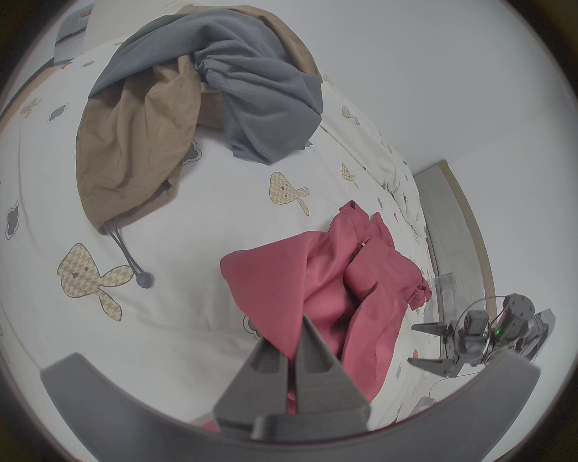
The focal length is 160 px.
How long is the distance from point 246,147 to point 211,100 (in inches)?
3.10

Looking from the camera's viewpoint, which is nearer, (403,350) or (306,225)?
(306,225)

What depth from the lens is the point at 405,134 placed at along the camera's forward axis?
830 millimetres

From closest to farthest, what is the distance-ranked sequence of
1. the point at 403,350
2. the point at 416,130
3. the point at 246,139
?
the point at 246,139
the point at 403,350
the point at 416,130

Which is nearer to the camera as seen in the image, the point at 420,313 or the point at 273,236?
the point at 273,236

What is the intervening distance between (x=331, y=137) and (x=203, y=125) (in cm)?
40.6

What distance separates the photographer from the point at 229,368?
115mm

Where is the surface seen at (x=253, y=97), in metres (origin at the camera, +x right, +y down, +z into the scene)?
(-0.037, -0.142, 0.131)

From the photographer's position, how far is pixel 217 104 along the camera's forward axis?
0.140 meters

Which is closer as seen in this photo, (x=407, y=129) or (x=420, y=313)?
(x=420, y=313)

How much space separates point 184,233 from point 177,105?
0.409ft

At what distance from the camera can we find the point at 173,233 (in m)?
0.132

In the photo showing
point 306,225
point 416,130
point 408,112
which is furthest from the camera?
point 416,130

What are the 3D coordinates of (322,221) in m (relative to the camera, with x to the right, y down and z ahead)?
(0.059, -0.017, 0.267)

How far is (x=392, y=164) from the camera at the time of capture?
1.730 ft

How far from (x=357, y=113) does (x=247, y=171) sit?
0.803m

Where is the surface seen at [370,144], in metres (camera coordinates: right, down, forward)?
(0.302, -0.325, 0.491)

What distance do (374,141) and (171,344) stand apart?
72.1cm

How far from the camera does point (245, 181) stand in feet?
0.667

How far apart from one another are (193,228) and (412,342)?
64.3cm

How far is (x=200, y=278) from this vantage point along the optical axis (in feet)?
0.442

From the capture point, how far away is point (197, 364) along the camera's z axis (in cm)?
10.1

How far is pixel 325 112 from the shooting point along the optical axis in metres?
0.434
